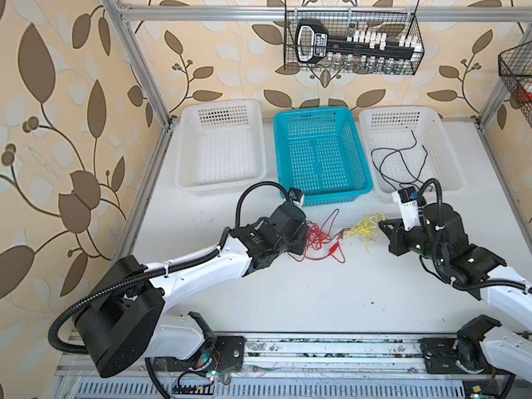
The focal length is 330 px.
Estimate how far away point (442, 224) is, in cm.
61.3
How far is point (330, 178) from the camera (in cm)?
106.6
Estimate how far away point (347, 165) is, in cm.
108.9
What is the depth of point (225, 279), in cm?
56.6
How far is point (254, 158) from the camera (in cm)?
110.9
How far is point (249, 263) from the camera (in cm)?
58.8
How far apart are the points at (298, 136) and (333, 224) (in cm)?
37.6
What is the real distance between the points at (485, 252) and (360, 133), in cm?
52.5
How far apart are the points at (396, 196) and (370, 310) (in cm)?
30.6
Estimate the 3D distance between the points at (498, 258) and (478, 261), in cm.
3.6
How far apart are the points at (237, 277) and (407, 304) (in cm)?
47.2
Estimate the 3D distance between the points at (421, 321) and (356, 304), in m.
0.16
